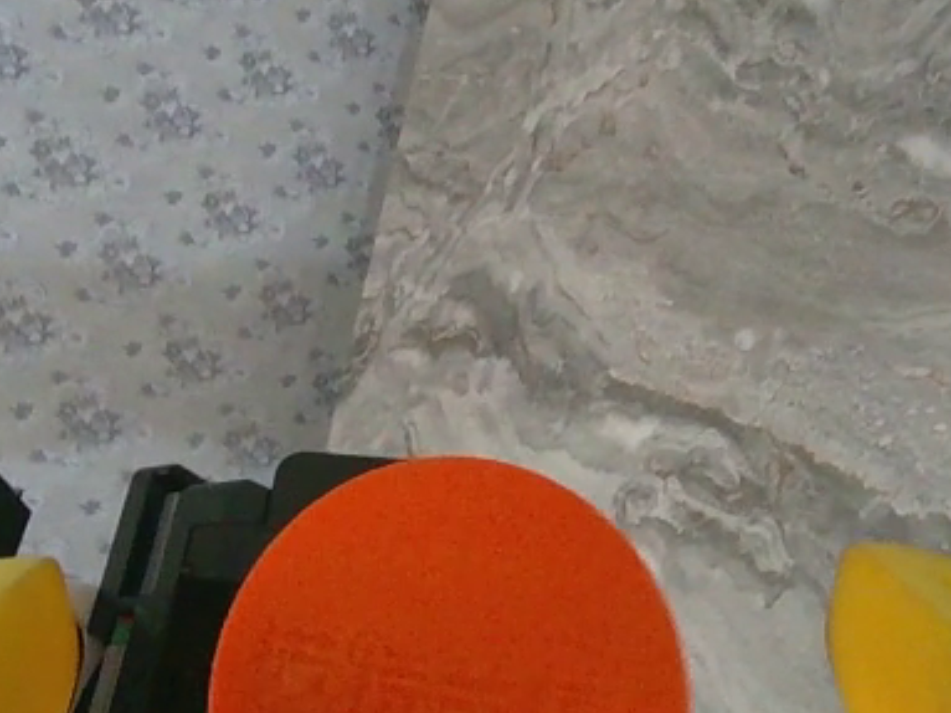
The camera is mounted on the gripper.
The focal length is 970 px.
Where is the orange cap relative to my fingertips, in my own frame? 0.0 cm to the left, 0.2 cm down, 0.4 cm back.
